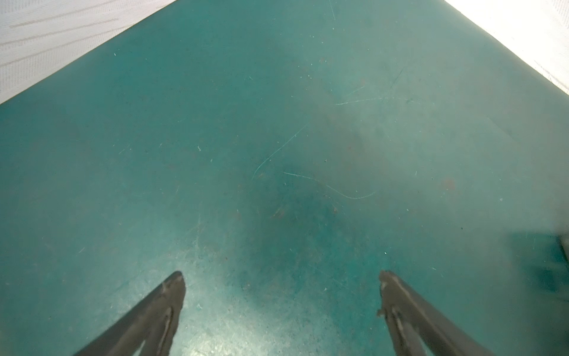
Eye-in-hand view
Q1. What is the distance between the point at (310, 168) and the point at (322, 120), measured point to point? Measure in centimeters. Round it. Answer in JSON.
A1. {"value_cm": 6}

Q2. How far is the point at (50, 102) located from the point at (325, 182)? Measure in centimeters. Round it. Answer in JSON.
A2. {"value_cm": 29}

Q3. Which of the point at (50, 102) and the point at (101, 275) is at the front, depth-wise? Answer in JSON.
A3. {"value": "point at (101, 275)"}

Q4. What's the 3D distance the point at (405, 295) to the point at (101, 275)? Measure in centimeters. Round it. Answer in JSON.
A4. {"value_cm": 22}

Q5. quick q: the point at (322, 120) under 39 centimetres from the cam? Answer in JSON.
A5. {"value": true}

Q6. Say the depth of the point at (256, 110). Measure in centimeters. Round it. Answer in JSON.
A6. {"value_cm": 23}

Q7. The point at (325, 182) and the point at (405, 295): which one is nearer to the camera? Answer in JSON.
A7. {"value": "point at (405, 295)"}

Q8. What is the depth value of the point at (310, 168)? Measure in centimeters. Round it. Answer in JSON.
A8. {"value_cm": 22}

